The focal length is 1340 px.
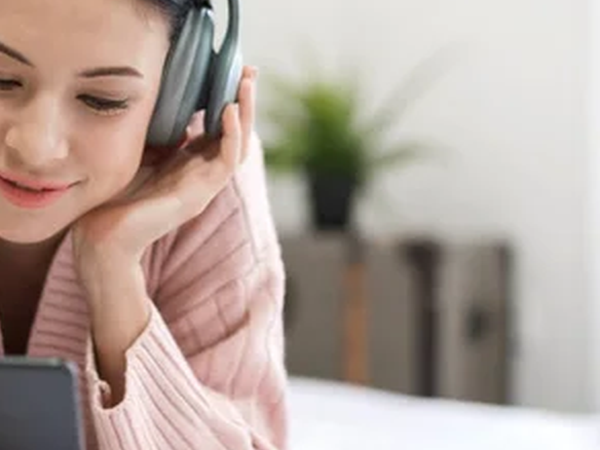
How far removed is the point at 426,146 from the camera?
106 inches

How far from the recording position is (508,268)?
2458mm

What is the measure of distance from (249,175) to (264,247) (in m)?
0.06

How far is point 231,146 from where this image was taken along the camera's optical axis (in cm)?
93

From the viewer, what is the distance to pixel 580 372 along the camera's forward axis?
7.95ft

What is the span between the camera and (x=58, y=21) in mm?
777

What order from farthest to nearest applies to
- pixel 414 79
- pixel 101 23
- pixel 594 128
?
pixel 414 79
pixel 594 128
pixel 101 23

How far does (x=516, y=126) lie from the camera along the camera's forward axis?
8.39 feet

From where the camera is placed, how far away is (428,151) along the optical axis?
2661mm

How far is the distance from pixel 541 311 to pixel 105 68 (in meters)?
1.83

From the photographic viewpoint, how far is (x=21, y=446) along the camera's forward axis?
689mm

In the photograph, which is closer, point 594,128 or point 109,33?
point 109,33

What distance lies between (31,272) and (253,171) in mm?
191

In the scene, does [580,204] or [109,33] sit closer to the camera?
[109,33]

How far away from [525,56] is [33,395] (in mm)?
1998

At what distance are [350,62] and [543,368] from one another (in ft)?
2.53

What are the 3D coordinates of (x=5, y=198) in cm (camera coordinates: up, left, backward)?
(2, 18, -83)

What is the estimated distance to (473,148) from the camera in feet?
8.62

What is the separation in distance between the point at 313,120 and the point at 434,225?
1.25 feet

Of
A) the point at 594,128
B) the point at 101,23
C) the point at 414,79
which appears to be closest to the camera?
the point at 101,23

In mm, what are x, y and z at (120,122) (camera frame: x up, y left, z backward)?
(64, 111, -825)

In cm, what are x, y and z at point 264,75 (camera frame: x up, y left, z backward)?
(29, 7, -258)

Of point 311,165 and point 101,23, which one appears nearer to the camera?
point 101,23
